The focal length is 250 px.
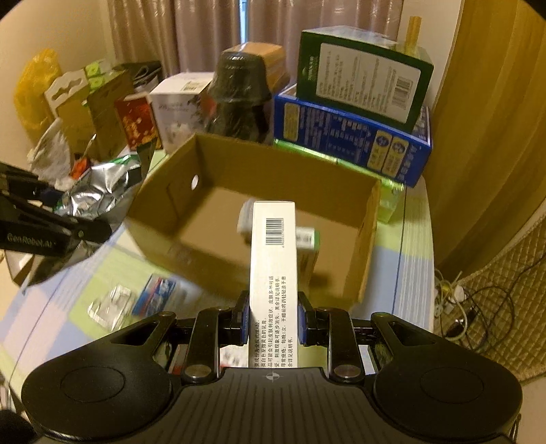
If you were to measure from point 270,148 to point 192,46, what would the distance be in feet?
4.41

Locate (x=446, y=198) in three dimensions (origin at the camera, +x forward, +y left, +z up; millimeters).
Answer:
(608, -504, 106)

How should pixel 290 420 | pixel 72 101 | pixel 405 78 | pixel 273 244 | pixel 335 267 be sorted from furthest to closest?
pixel 72 101 > pixel 335 267 > pixel 405 78 > pixel 273 244 > pixel 290 420

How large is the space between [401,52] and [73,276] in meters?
0.67

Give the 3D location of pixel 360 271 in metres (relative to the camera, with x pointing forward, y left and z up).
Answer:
(0.285, -0.103, -0.042)

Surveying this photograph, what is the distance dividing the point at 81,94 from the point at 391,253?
5.283 feet

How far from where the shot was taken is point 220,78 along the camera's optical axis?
0.38 meters

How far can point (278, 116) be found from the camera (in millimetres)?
427

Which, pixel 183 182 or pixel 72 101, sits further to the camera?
pixel 72 101

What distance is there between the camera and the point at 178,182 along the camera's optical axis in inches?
16.72

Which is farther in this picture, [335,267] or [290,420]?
[335,267]

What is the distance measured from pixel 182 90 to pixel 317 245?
0.41 meters

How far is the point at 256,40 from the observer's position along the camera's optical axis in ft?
3.59

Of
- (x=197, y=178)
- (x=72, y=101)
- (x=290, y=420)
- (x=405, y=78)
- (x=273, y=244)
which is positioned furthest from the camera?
(x=72, y=101)

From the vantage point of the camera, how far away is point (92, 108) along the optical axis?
84.4cm

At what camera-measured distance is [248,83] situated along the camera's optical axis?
14.90 inches

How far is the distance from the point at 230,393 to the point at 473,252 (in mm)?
997

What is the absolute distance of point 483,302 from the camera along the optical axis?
1.971ft

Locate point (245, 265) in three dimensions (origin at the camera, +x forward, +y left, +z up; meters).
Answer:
(0.265, 0.028, -0.032)

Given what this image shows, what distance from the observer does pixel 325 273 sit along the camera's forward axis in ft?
1.34

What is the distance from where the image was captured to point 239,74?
368mm

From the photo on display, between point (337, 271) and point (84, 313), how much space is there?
17.67 inches

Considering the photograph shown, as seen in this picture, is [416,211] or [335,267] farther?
[416,211]
